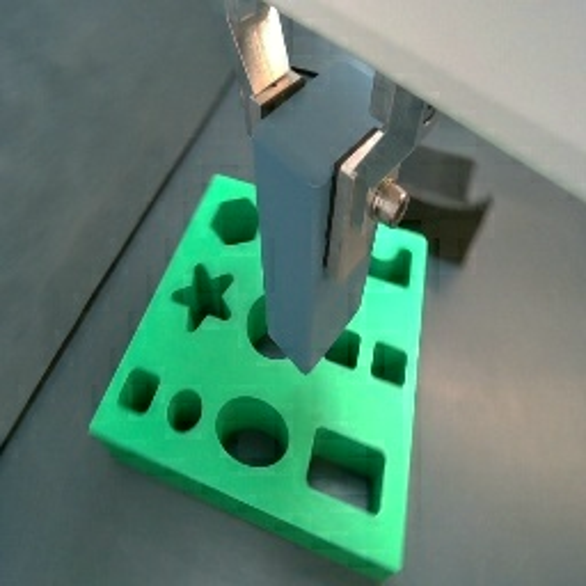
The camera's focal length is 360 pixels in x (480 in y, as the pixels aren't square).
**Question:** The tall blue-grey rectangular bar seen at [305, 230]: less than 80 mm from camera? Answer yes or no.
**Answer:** no

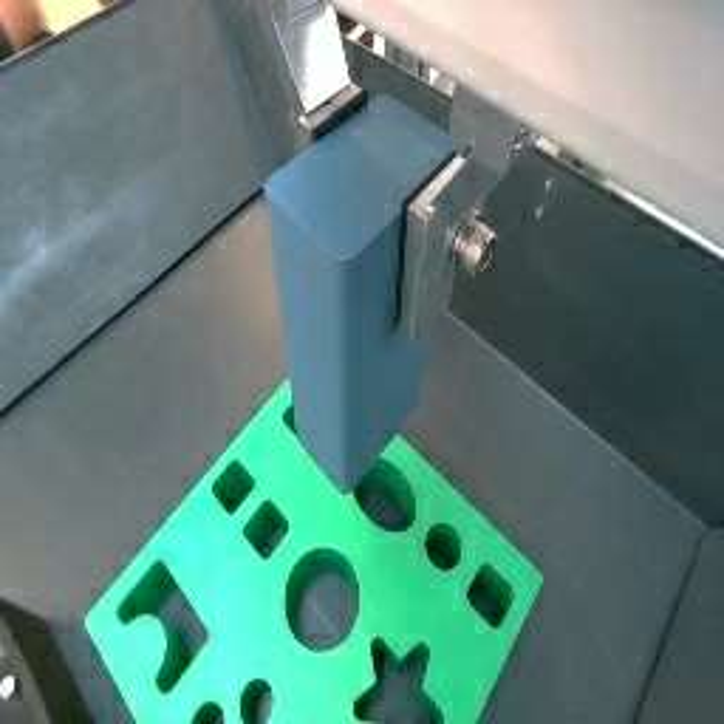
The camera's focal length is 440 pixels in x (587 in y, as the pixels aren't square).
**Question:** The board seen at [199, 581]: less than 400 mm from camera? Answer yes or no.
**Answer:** yes

